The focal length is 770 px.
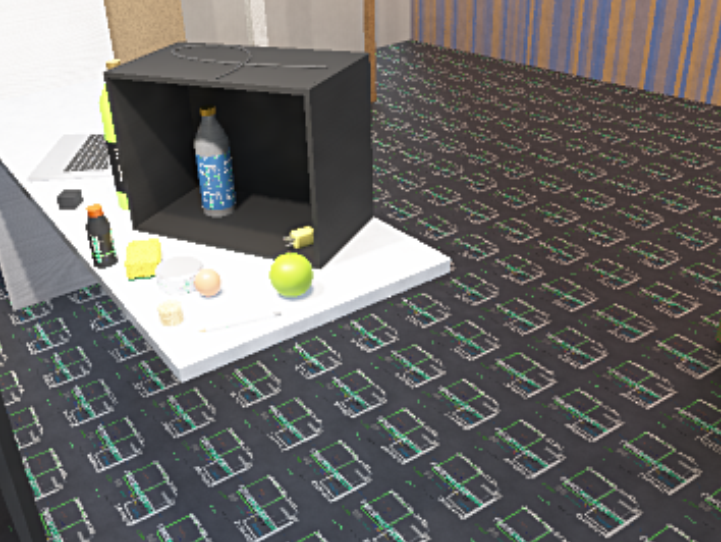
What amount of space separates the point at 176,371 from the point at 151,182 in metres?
0.537

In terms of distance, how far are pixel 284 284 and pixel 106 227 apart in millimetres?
368

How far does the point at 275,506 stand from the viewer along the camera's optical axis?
1.886 m

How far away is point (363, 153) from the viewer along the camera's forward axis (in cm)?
142.7

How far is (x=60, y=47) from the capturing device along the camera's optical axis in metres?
2.442

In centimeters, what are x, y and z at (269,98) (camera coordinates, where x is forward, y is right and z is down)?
(150.3, -17.9, -34.2)

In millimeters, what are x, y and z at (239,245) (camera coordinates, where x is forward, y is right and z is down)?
(1423, -227, -48)

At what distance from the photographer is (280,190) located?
1.599 metres

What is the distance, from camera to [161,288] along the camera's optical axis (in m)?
1.292

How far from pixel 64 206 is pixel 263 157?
0.457m

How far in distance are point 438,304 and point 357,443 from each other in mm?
740

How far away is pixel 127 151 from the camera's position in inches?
56.72

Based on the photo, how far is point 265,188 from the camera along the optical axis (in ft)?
5.290

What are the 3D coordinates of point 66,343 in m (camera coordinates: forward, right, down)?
(2.512, -0.994, 0.245)

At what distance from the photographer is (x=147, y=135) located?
58.53 inches

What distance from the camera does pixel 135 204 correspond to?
1492 mm
